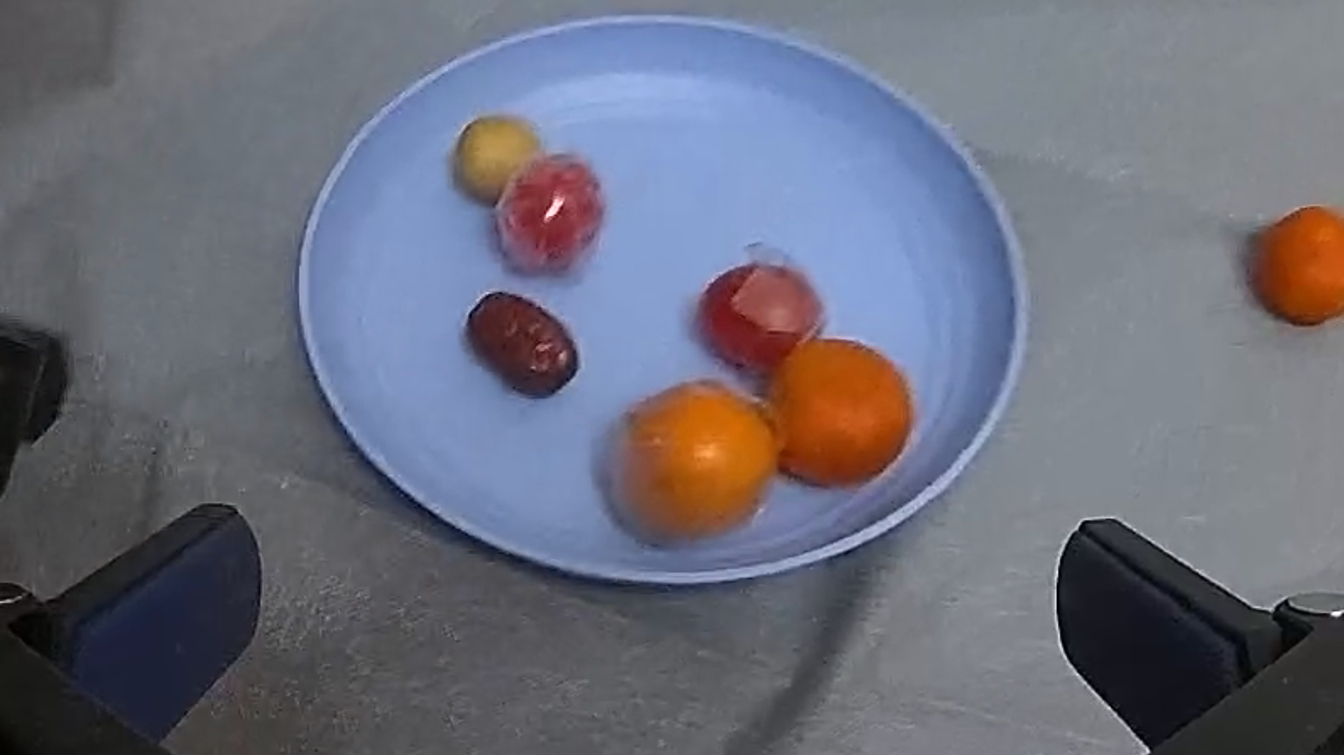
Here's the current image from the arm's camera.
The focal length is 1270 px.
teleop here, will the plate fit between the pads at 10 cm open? nope
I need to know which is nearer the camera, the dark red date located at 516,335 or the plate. the dark red date
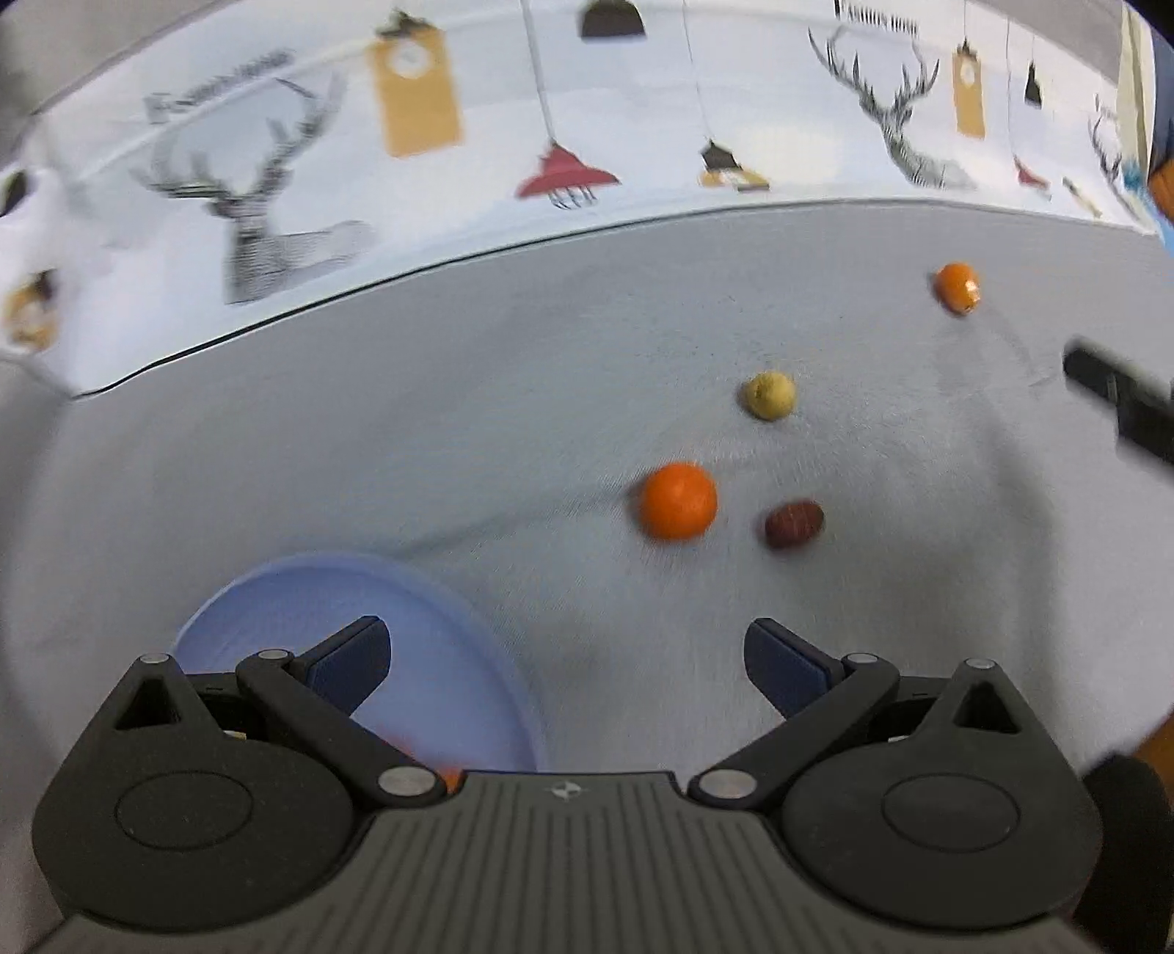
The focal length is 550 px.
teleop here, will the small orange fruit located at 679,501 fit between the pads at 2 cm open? nope
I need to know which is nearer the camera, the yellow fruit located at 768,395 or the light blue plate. the light blue plate
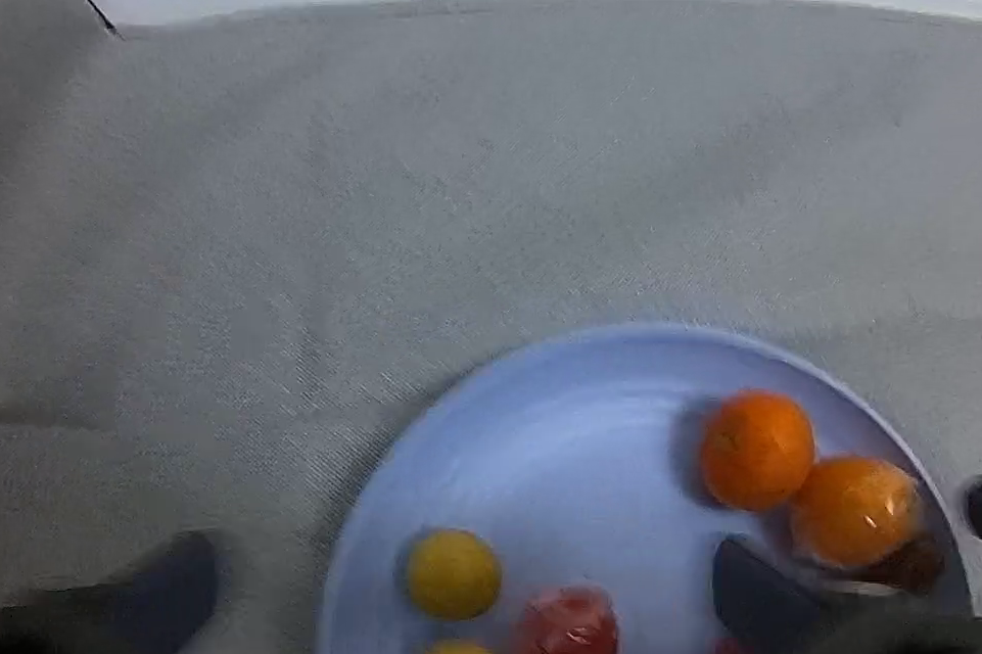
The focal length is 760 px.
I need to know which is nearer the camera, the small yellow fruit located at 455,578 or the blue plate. the small yellow fruit
